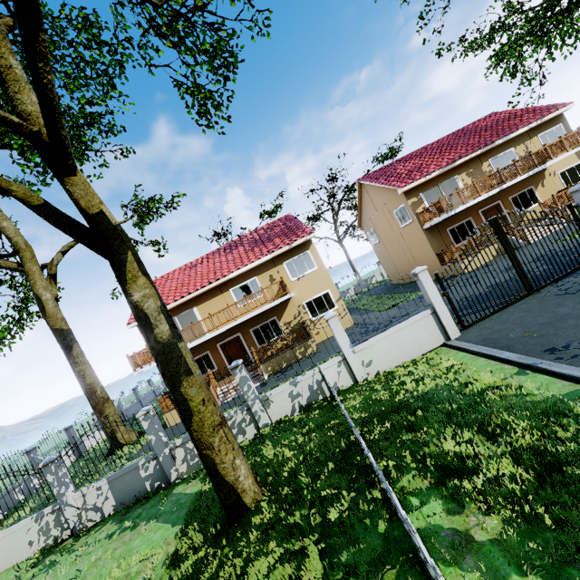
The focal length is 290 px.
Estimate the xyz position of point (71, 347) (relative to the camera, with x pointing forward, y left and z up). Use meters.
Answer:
(16.91, 12.76, -3.35)

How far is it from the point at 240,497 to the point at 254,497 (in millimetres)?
289

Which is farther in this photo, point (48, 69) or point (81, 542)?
point (81, 542)

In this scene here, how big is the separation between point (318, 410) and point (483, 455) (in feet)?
14.9

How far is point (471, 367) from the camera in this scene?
7.26 meters

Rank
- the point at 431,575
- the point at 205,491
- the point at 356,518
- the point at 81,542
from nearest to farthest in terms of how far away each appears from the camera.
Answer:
1. the point at 431,575
2. the point at 356,518
3. the point at 205,491
4. the point at 81,542

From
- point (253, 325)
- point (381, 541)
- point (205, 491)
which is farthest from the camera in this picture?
point (253, 325)

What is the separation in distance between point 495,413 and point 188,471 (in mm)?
8609

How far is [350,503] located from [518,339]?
6.00 m

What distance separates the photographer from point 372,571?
136 inches

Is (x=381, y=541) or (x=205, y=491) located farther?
(x=205, y=491)

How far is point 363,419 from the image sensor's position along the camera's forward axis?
669 cm

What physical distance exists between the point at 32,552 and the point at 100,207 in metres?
10.9

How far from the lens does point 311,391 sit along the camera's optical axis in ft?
30.5

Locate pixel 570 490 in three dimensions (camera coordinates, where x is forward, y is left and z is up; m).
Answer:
(3.26, -3.15, -2.26)

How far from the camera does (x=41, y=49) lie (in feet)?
16.2

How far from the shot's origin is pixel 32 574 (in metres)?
7.52

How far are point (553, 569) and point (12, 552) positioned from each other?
13632 millimetres

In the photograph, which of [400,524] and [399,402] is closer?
[400,524]

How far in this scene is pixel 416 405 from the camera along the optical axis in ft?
21.3

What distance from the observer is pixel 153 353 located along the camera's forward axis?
230 inches

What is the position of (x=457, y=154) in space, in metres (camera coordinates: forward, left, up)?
(20.25, -11.68, 9.46)

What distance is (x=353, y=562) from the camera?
12.0ft
